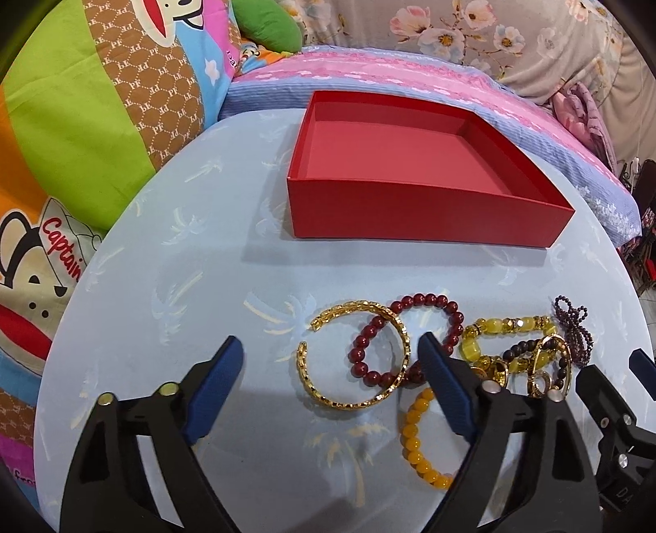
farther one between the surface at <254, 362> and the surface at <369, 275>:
The surface at <369, 275>.
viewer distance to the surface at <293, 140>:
276 millimeters.
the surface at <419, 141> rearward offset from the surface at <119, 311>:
150 millimeters.
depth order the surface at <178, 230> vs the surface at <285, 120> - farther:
The surface at <285, 120>.
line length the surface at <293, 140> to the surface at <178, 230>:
175 millimeters.
